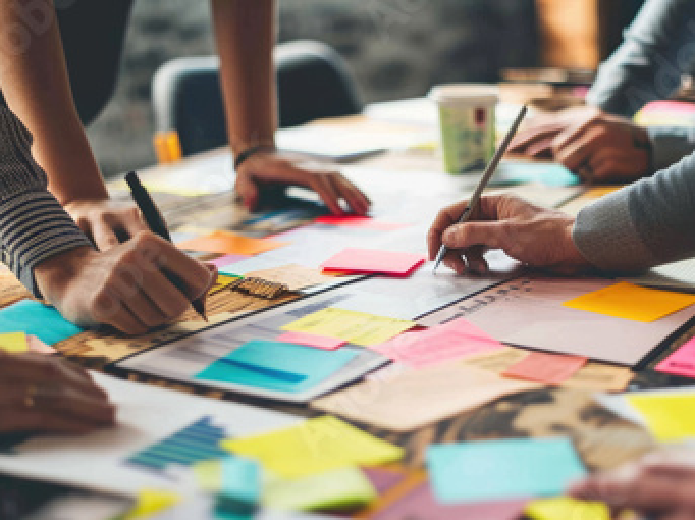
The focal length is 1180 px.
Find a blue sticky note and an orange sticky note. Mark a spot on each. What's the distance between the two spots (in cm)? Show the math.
Blue sticky note: pixel (278, 366), depth ~ 75.1 cm
Orange sticky note: pixel (632, 302), depth ~ 84.6 cm
Gap across the image ~ 24.5 cm
Depth gap = 84.6 - 75.1 = 9.5 cm
Distance = sqrt(gap across the image**2 + depth gap**2) = sqrt(24.5**2 + 9.5**2) = 26.3 cm
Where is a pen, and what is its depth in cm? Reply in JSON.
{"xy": [484, 180], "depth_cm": 97.3}
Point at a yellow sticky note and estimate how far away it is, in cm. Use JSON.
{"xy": [314, 447], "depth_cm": 65.3}
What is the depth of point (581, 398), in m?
0.701
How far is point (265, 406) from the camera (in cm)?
70.0
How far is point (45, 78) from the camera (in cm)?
103.3
